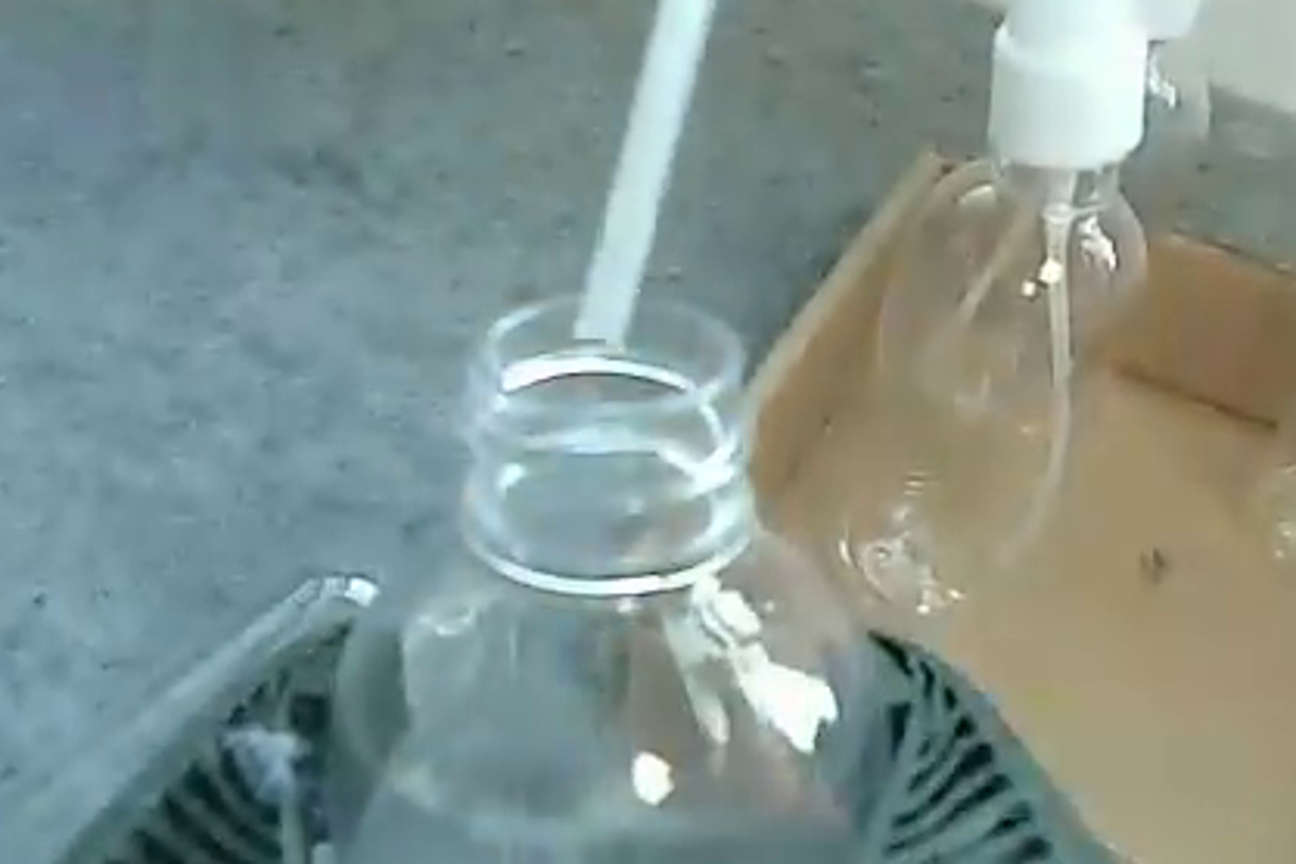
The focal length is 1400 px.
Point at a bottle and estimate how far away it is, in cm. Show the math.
Pixel: (1017, 262)
Edge pixels: (921, 211), (1136, 282)
Size in pixels = sqrt((1136 - 921)^2 + (282 - 211)^2) = 226 px
Physical size: about 3.7 cm
Depth = focal length * physical size / size in pixels = 1400 * 3.7 / 226 = 22.9 cm
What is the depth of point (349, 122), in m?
0.391
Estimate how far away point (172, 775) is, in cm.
9.3
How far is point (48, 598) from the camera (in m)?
0.275
